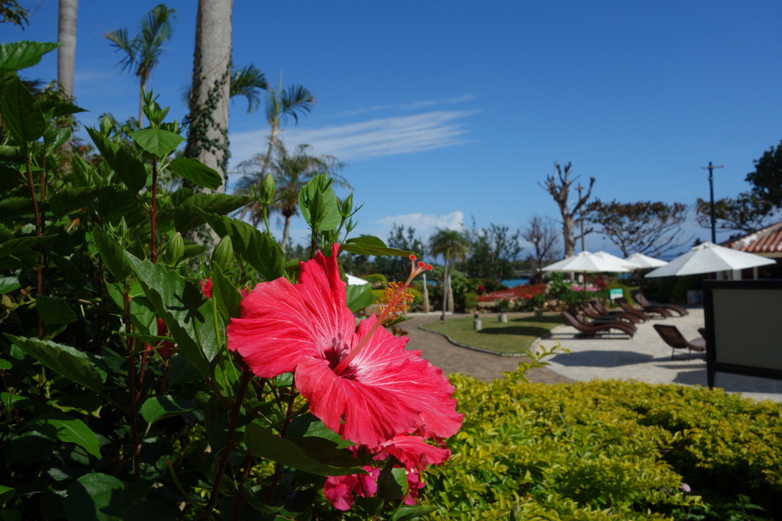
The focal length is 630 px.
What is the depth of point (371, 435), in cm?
33.8
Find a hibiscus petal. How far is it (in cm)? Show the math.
Location: (380, 391)
Opposite edges: (295, 381), (455, 400)
Size in the image = √((455 − 295)² + (400 − 381)²) = 161 px
True size ≈ 9.3 cm
Depth = focal length × true size / size in the image = 630 × 9.3 / 161 = 36.4 cm
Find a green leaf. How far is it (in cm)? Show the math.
Location: (182, 313)
Opposite edges: (128, 253), (214, 356)
Size in the image = √((214 − 128)² + (356 − 253)²) = 134 px
True size ≈ 8.5 cm
Depth = focal length × true size / size in the image = 630 × 8.5 / 134 = 40.0 cm
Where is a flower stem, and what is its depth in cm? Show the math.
Location: (227, 442)
Opposite edges: (205, 517), (248, 370)
Size in the image = √((248 − 205)² + (517 − 370)²) = 153 px
True size ≈ 9.3 cm
Depth = focal length × true size / size in the image = 630 × 9.3 / 153 = 38.3 cm
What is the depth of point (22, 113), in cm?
44.7
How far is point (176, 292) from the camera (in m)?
0.41
